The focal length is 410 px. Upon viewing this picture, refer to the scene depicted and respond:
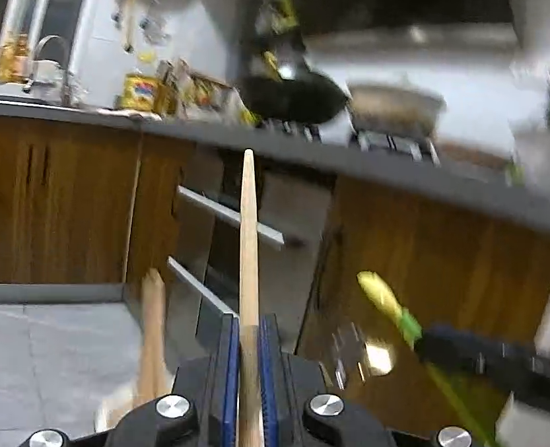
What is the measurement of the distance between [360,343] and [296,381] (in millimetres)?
191

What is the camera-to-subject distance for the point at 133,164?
1.534m

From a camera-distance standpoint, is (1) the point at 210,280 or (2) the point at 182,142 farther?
(2) the point at 182,142

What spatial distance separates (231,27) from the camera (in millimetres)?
1925

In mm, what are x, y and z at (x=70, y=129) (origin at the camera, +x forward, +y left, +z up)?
(1346, 753, 353)

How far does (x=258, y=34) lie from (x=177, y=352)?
1.402 metres

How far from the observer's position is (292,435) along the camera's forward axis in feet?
0.254

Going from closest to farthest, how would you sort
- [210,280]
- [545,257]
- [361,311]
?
1. [545,257]
2. [361,311]
3. [210,280]

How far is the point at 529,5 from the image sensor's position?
0.863 m

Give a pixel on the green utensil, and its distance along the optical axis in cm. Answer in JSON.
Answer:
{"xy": [389, 302], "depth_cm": 22.0}

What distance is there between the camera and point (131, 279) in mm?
1562

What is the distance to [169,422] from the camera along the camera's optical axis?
74mm

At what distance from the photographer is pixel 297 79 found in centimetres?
111.0

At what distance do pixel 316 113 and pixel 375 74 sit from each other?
35.6cm

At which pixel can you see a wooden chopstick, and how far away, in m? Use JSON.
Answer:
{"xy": [249, 233], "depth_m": 0.167}

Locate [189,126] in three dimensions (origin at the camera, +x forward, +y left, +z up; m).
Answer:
(1.127, 0.242, 0.279)

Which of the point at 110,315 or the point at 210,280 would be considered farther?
the point at 110,315

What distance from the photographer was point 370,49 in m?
1.366

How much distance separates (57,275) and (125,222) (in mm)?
354
